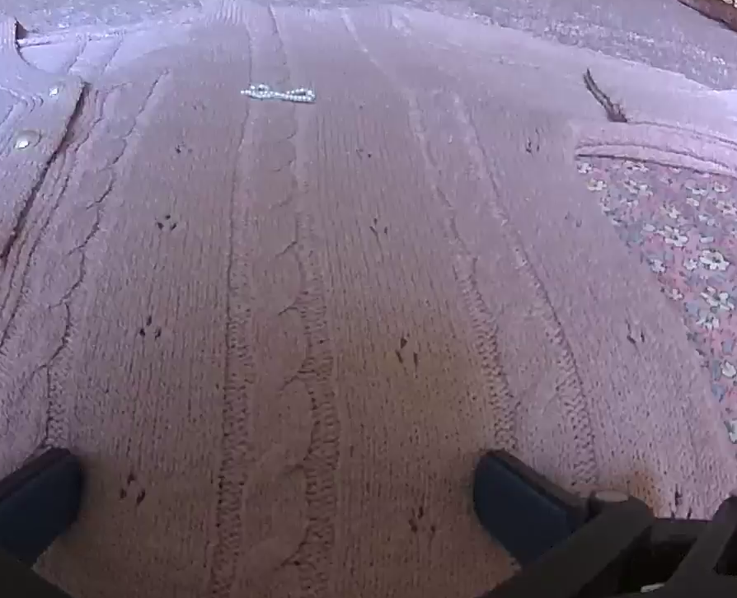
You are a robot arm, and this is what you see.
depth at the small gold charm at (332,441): not found
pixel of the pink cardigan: (245,293)
